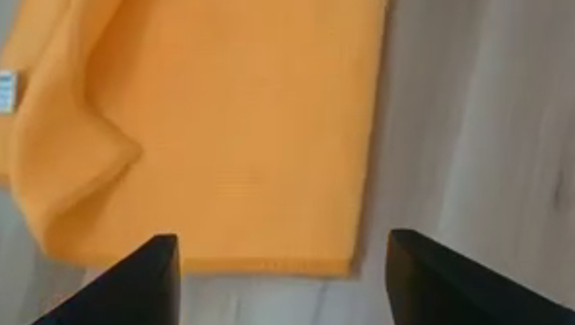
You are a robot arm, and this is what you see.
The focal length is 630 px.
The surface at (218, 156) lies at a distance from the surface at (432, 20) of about 0.095 m.
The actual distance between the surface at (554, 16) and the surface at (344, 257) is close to 0.109 m.
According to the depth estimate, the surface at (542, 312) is 0.078 m from the camera.
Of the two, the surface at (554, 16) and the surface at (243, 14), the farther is the surface at (243, 14).
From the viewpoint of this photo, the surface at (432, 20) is 0.237 m away.
